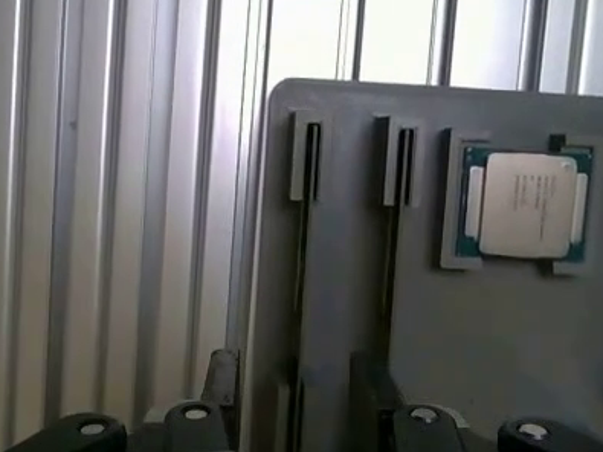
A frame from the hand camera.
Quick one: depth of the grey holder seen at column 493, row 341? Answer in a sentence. The camera is 27.0cm from the grey holder seen at column 493, row 341.
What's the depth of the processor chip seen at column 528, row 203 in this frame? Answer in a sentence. I'd estimate 25.0cm.
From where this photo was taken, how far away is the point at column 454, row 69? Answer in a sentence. The camera is 26.2cm from the point at column 454, row 69.
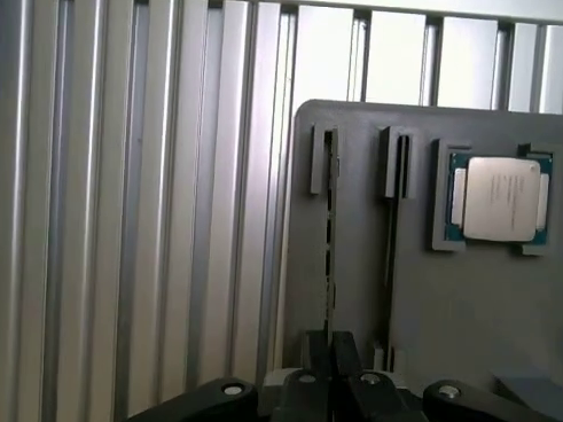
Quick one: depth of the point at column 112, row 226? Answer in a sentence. The camera is 24.8cm from the point at column 112, row 226.
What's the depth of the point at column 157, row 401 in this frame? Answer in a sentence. I'd estimate 25.0cm.
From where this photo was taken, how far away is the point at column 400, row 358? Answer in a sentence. The camera is 23.1cm from the point at column 400, row 358.
